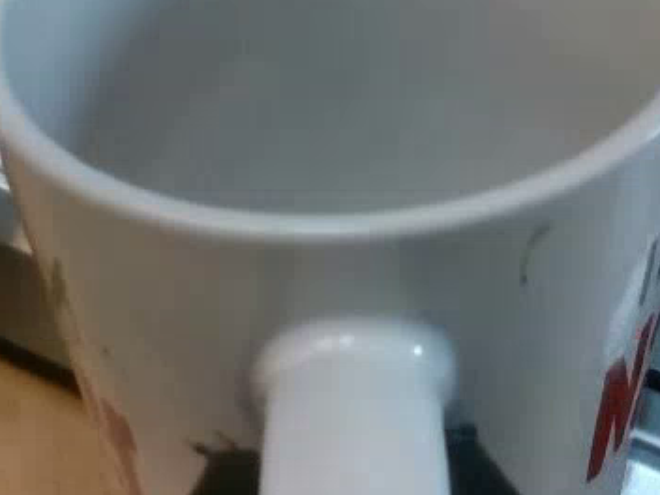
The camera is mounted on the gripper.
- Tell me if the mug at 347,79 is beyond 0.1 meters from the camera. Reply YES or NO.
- YES
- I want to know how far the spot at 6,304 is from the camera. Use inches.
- about 10.2 inches
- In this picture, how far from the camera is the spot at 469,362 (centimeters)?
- about 11.4 centimeters
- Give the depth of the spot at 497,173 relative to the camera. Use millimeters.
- about 168 millimeters
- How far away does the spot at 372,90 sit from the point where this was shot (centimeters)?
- about 17.3 centimeters
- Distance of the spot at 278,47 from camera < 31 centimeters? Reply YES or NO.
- YES
